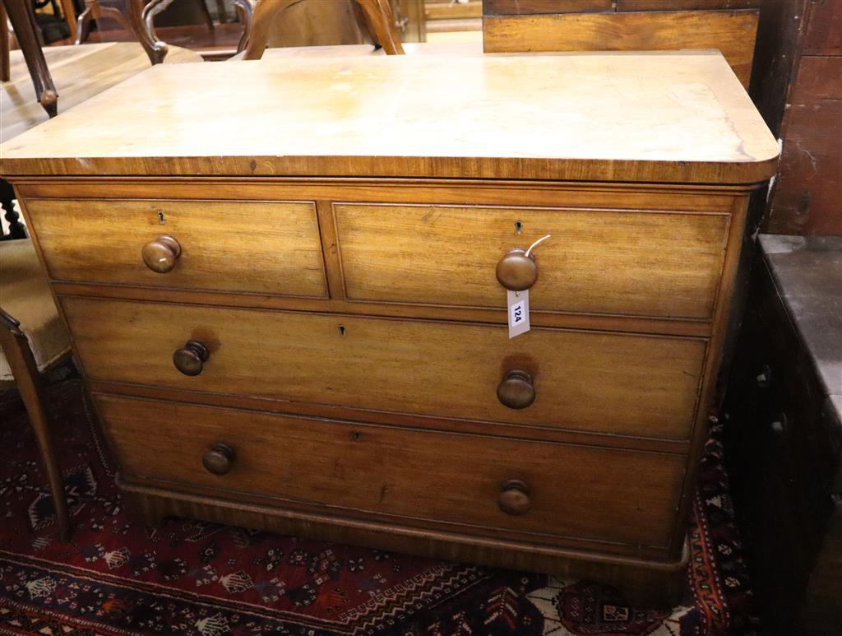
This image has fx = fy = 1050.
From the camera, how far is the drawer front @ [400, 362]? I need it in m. 1.62 meters
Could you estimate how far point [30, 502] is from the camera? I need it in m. 2.13 meters
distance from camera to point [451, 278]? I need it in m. 1.51 meters
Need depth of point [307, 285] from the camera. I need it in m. 1.57 meters
